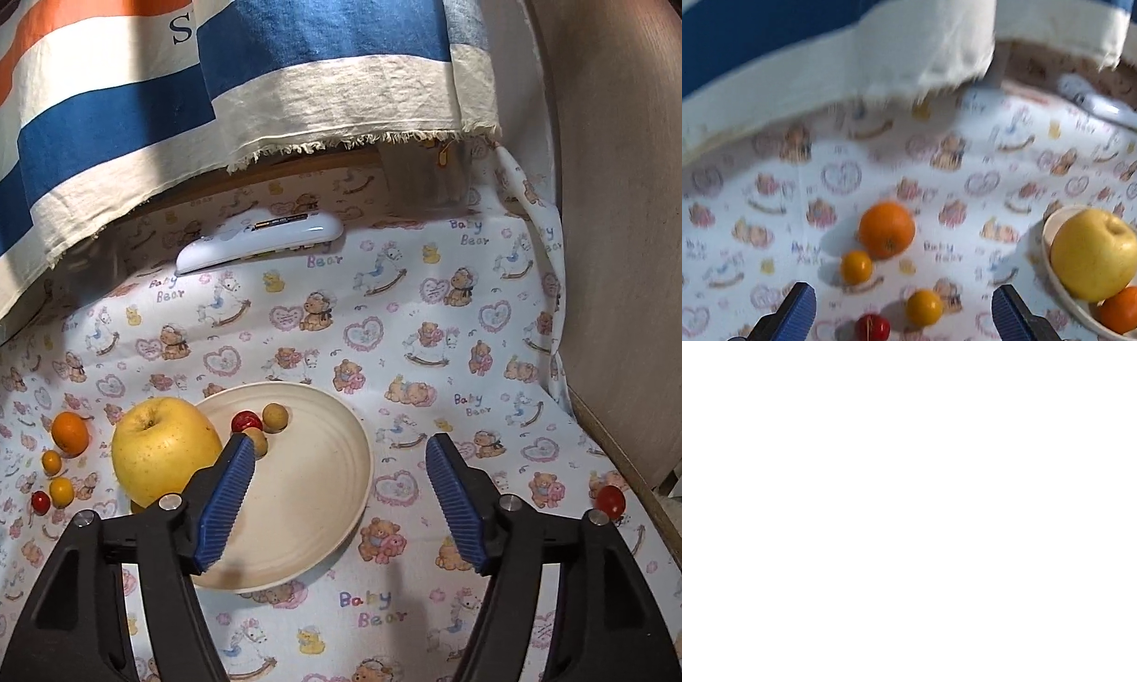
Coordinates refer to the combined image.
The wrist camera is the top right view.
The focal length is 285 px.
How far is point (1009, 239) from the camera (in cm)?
30.0
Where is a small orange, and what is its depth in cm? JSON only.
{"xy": [1124, 309], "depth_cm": 17.9}
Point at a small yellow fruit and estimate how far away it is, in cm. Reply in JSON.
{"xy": [924, 307], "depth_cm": 20.3}
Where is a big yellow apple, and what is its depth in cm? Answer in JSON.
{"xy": [1094, 254], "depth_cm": 18.9}
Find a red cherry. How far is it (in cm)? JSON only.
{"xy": [873, 330], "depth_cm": 19.1}
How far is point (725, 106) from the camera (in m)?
0.151
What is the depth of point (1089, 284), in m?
0.193
